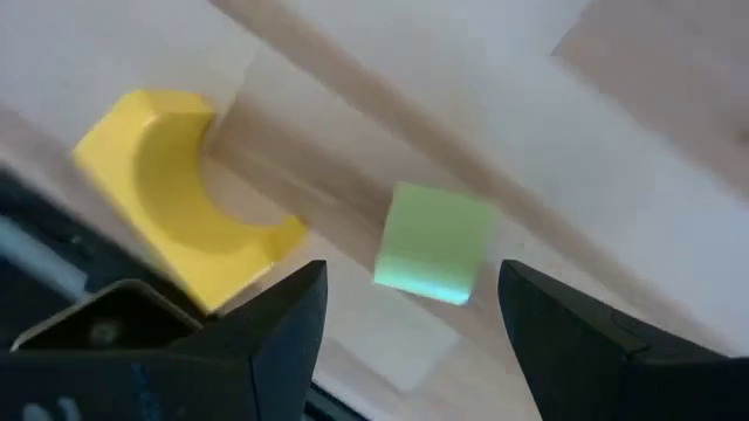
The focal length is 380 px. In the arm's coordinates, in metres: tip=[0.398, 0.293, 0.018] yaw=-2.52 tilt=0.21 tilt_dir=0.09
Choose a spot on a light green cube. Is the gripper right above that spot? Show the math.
Light green cube: pixel (433, 243)
Spot straight below the gripper: (417, 272)
Gap right in the image ≈ 0.004 m
Gap up in the image ≈ 0.007 m
Image right, in the arm's axes = (cos(yaw), sin(yaw)) = (cos(-2.52), sin(-2.52)) = (-0.813, -0.582)
Image up, in the arm's axes = (-sin(yaw), cos(yaw)) = (0.582, -0.813)
Move = gap right × image right + gap up × image up = 0.004 × (-0.813, -0.582) + 0.007 × (0.582, -0.813) = (0.001, -0.008) m
Goal = tip + move = (0.398, 0.293) + (0.001, -0.008) = (0.399, 0.285) m
Distance to move = √(0.001² + (-0.008)²) = 0.008 m
Lined up (within 0.02 m)? 0.008 < 0.02, so yes
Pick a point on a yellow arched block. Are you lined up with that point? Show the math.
Yellow arched block: pixel (185, 195)
Spot straight below the gripper: (417, 272)
Gap right in the image ≈ -0.080 m
Gap up in the image ≈ 0.019 m
Image right, in the arm's axes = (cos(yaw), sin(yaw)) = (cos(-2.52), sin(-2.52)) = (-0.813, -0.582)
Image up, in the arm's axes = (-sin(yaw), cos(yaw)) = (0.582, -0.813)
Move = gap right × image right + gap up × image up = -0.080 × (-0.813, -0.582) + 0.019 × (0.582, -0.813) = (0.076, 0.031) m
Goal = tip + move = (0.398, 0.293) + (0.076, 0.031) = (0.474, 0.324) m
Distance to move = √(0.076² + 0.031²) = 0.082 m
Lined up (within 0.02 m)? 0.082 ≥ 0.02, so no
